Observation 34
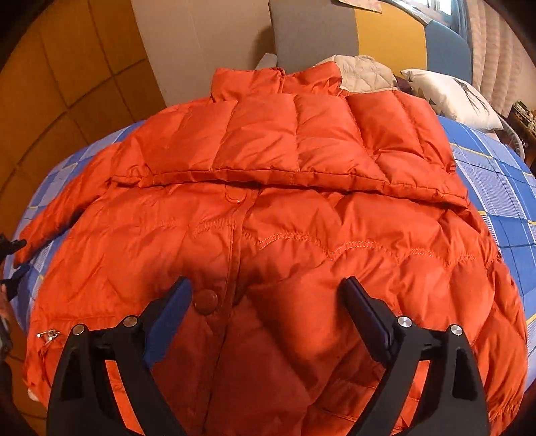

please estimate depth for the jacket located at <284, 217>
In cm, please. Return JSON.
{"value_cm": 14}
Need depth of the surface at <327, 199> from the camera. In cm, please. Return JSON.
{"value_cm": 15}
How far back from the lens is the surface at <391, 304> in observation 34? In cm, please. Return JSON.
{"value_cm": 10}
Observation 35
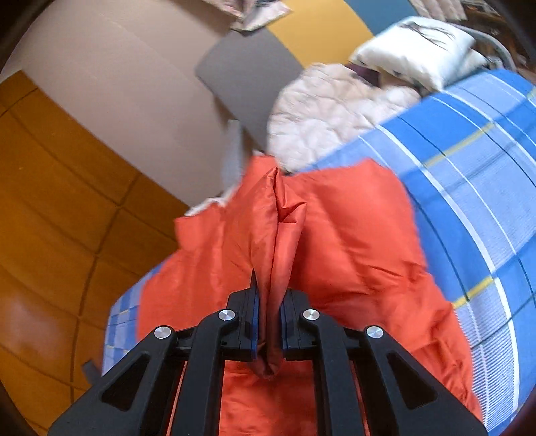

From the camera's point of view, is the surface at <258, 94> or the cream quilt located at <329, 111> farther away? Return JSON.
{"value": "surface at <258, 94>"}
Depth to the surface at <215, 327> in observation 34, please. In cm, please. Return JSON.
{"value_cm": 11}
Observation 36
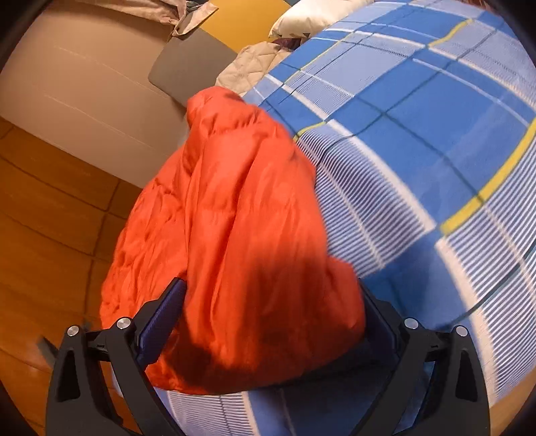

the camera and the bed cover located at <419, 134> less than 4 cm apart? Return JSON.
{"value": false}
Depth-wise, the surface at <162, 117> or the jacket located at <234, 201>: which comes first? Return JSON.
{"value": "jacket located at <234, 201>"}
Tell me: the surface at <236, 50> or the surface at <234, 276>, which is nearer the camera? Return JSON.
{"value": "surface at <234, 276>"}
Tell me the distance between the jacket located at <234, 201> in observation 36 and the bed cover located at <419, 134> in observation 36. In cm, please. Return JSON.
{"value_cm": 14}
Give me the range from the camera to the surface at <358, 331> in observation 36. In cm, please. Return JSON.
{"value_cm": 8}
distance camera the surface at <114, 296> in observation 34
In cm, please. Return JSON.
{"value_cm": 12}
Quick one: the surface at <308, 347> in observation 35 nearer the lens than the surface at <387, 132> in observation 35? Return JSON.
{"value": true}
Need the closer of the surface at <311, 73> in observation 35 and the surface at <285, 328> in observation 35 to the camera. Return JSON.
{"value": "surface at <285, 328> in observation 35"}
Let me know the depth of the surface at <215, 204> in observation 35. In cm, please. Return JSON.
{"value_cm": 31}
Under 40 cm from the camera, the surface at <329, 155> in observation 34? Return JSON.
{"value": true}
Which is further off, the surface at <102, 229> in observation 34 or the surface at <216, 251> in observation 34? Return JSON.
{"value": "surface at <102, 229> in observation 34"}
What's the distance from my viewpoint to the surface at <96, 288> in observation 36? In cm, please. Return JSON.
{"value_cm": 85}
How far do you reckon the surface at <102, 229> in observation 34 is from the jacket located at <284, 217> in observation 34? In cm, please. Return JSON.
{"value_cm": 18}
